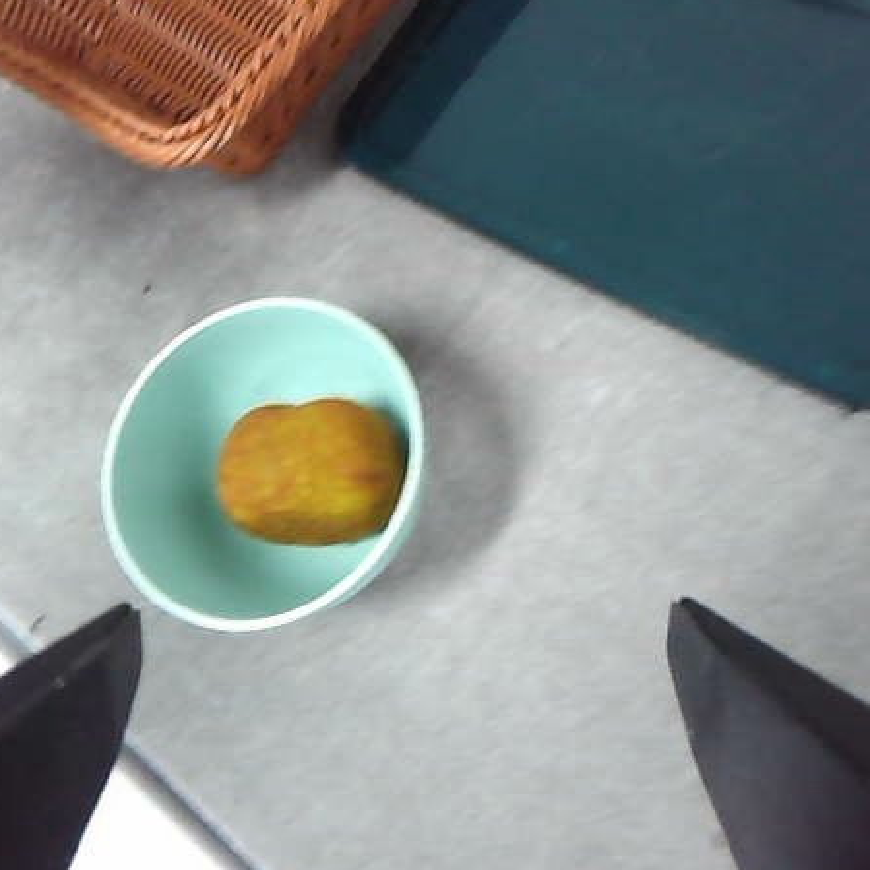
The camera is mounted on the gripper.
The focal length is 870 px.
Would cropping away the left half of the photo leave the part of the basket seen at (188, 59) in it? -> no
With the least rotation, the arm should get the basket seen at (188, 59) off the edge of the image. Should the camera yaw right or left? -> right
